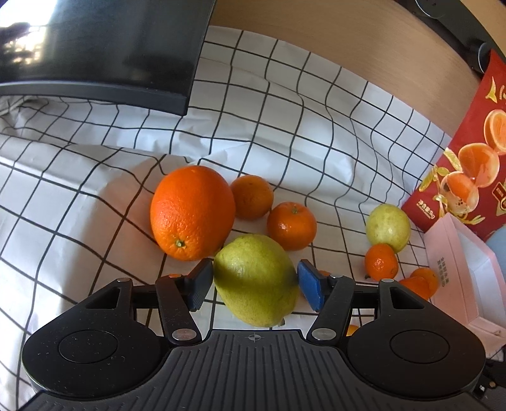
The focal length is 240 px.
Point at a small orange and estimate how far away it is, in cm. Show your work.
Position in the image: (290, 221)
Opposite edges: (273, 209), (311, 241)
Size in the image = √((311 - 273)² + (241 - 209)²) = 50 px
True size ≈ 4.8 cm
Distance = focal length · true size / size in the image = 240 · 4.8 / 50 = 23.0 cm
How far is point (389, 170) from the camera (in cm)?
33.3
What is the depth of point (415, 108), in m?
0.291
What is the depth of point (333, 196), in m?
0.301
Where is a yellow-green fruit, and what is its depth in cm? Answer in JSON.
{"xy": [255, 276], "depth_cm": 13.5}
